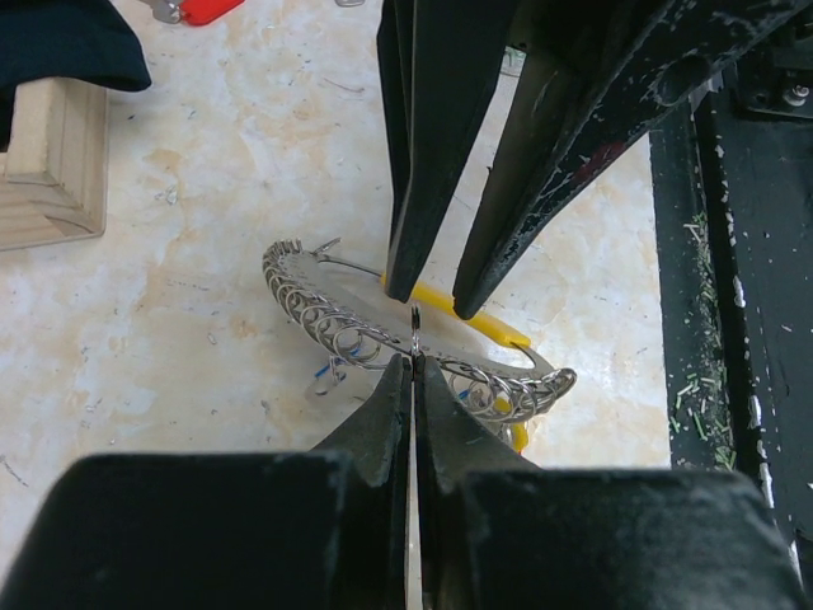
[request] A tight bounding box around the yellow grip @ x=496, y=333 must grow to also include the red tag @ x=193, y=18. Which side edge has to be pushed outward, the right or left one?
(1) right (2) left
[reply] 2
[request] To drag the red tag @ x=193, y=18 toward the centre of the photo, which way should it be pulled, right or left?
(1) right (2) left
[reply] 1
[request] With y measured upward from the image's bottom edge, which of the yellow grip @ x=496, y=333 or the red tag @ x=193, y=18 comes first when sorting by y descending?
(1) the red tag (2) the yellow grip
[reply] 1
